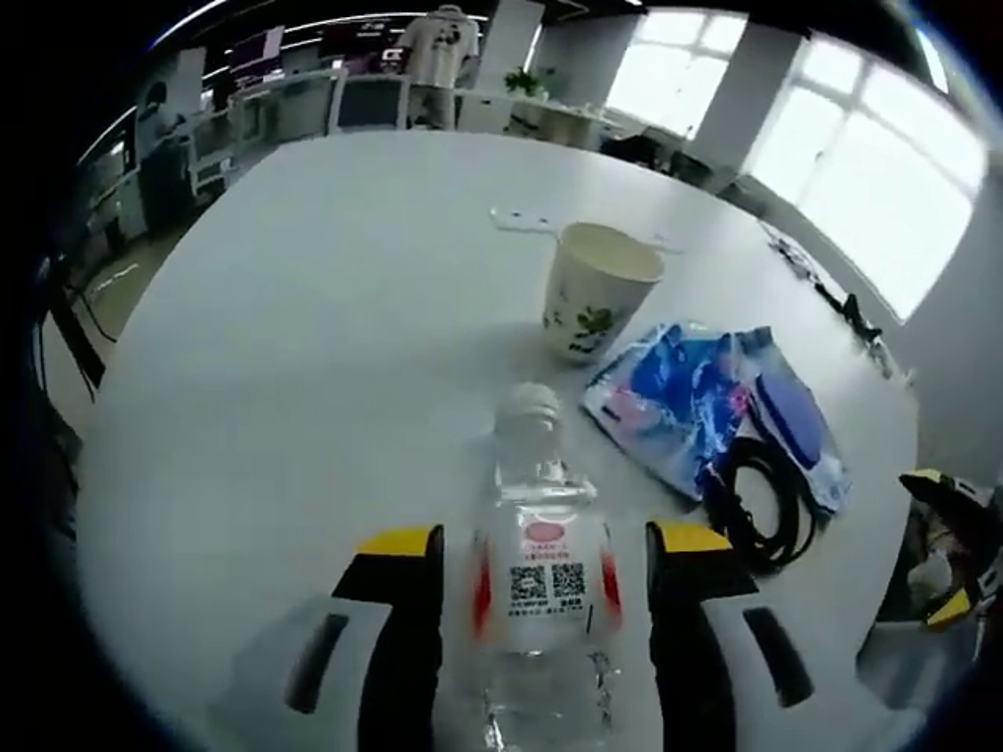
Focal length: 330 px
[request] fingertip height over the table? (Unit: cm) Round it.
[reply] 4
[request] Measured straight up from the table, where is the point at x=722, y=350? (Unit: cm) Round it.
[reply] 4
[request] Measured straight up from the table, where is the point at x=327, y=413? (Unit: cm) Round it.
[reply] 0
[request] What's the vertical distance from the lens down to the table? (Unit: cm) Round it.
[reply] 16
